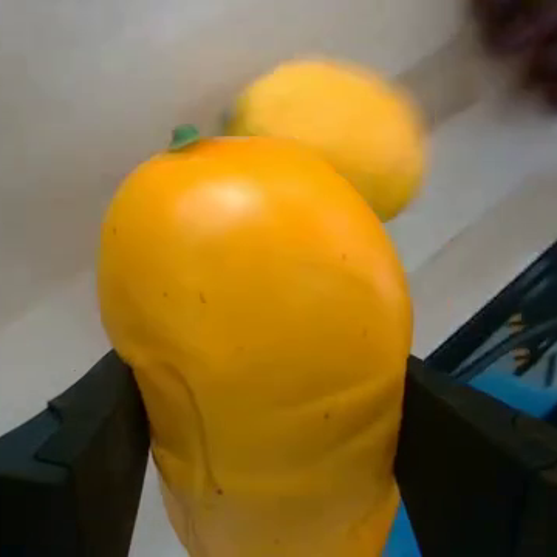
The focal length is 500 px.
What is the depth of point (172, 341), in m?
0.083
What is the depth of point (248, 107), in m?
0.131
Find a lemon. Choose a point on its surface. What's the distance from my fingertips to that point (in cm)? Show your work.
Where the fingertips would meet: at (274, 370), depth ~ 11.0 cm
Lemon: at (331, 126), depth ~ 13.1 cm
Ahead = object depth - fingertip depth = 13.1 - 11.0 = 2.1 cm
Right of the fingertips ~ 1.7 cm
Down from the fingertips ~ -6.0 cm
Total distance = sqrt(ahead**2 + right**2 + down**2) = sqrt(2.1**2 + 1.7**2 + (-6.0)**2) = 6.6 cm
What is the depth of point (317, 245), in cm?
8.1
